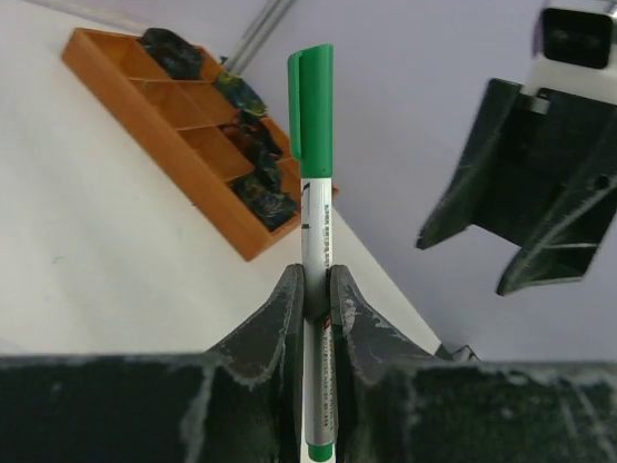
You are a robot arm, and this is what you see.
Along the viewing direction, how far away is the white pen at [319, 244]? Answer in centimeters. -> The white pen at [319, 244] sits about 14.0 cm away.
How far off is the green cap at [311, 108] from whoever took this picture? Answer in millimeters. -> About 132 mm.
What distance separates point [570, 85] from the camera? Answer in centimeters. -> The camera is 25.2 cm from point [570, 85].
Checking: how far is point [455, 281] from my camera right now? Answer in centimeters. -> Estimated at 78.1 cm.
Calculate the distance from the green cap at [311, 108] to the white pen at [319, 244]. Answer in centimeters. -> Roughly 4.2 cm.
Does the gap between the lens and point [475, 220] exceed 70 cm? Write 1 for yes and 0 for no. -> 0
